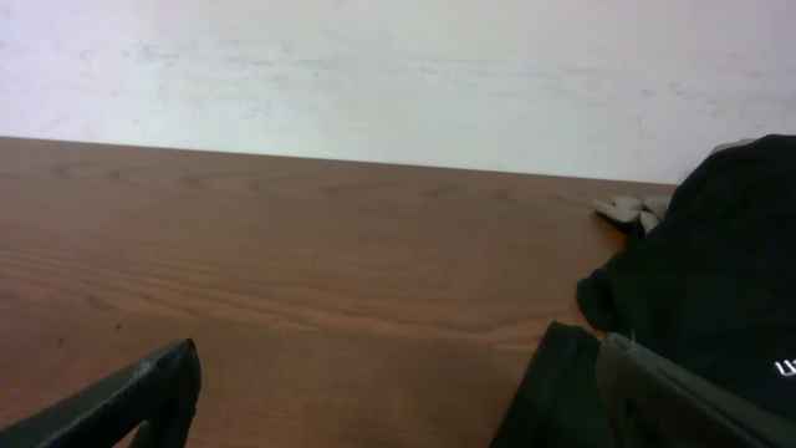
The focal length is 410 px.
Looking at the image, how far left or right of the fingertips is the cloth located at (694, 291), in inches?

8.2 in right

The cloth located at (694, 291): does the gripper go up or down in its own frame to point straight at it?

down

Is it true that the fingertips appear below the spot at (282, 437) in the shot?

no

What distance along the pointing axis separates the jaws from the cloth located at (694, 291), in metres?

0.163 m

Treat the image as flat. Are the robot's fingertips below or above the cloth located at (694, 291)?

below

